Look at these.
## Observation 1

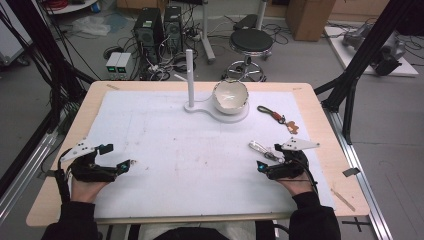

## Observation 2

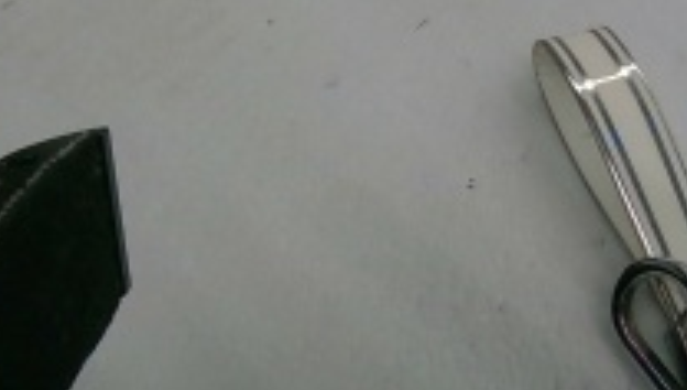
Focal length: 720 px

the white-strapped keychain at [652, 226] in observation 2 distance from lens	14.8 centimetres
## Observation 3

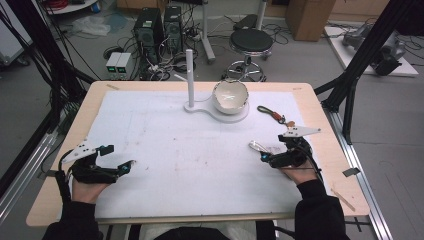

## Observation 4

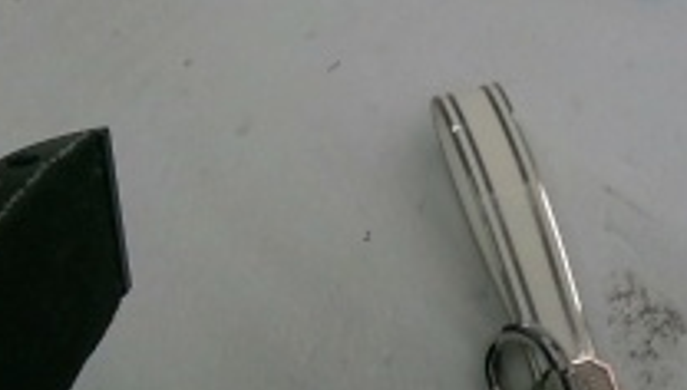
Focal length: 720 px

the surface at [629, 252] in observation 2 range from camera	15.2 centimetres
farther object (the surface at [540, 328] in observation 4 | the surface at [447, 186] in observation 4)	The surface at [447, 186] in observation 4
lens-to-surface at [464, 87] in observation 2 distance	18.4 centimetres
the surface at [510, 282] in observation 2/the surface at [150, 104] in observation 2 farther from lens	The surface at [150, 104] in observation 2
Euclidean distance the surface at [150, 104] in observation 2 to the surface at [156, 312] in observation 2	6.1 centimetres
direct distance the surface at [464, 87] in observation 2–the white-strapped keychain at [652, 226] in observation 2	6.0 centimetres
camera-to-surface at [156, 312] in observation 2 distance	16.0 centimetres
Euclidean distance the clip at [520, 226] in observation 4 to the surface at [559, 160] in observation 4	3.3 centimetres
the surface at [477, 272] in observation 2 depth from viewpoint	15.5 centimetres
